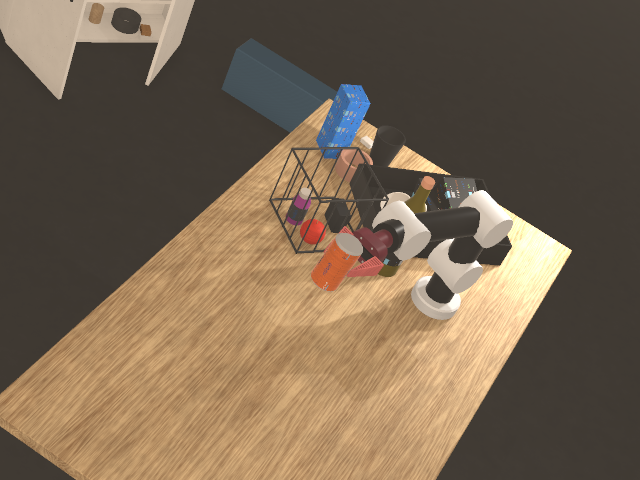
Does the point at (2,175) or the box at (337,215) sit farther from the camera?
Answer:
the point at (2,175)
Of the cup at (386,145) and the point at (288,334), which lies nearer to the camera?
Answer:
the point at (288,334)
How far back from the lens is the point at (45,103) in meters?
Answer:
4.63 m
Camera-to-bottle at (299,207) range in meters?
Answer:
3.11 m
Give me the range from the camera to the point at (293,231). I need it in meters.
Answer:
3.08 m
